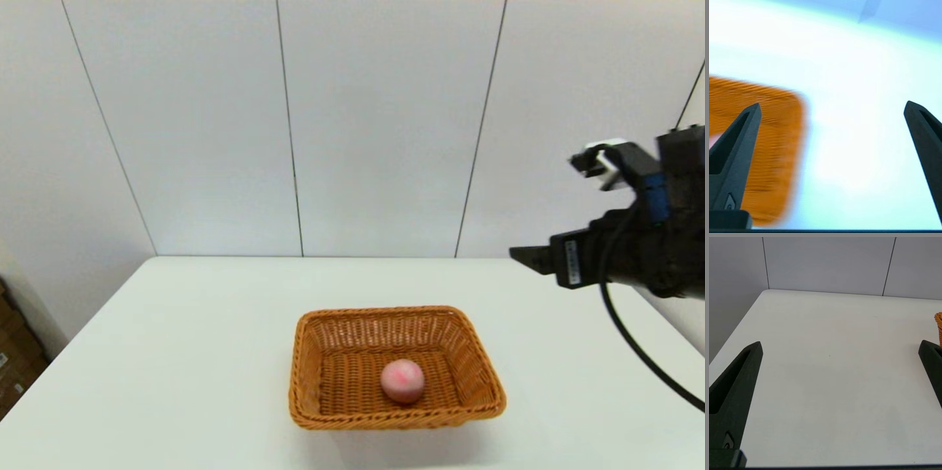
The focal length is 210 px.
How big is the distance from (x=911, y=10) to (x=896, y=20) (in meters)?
0.04

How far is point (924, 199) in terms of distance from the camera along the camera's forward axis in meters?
0.42

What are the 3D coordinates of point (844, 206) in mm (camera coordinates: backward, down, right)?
(-402, 171, 36)

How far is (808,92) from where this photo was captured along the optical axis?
1.570ft

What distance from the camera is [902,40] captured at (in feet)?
1.83

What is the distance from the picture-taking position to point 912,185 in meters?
0.43

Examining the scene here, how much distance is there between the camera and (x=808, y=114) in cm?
45.9

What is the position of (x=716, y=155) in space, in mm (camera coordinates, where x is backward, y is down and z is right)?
(-86, 17, -47)

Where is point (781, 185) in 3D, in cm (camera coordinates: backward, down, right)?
(-37.4, 12.4, -8.0)

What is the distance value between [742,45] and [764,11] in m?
0.12

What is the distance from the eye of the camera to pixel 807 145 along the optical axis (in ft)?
1.43

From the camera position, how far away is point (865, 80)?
19.83 inches

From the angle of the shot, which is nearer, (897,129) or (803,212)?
(803,212)

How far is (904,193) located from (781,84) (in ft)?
1.14

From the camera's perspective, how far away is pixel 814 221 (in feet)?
1.27

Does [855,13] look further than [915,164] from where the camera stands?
Yes

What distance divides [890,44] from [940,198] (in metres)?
0.52

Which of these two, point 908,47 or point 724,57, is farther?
point 908,47

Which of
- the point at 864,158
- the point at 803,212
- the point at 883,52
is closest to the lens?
the point at 803,212

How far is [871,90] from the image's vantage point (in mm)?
497

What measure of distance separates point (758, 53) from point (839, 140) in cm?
28.7

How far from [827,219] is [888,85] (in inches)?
12.79

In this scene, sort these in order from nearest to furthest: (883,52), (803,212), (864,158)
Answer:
(803,212) < (864,158) < (883,52)
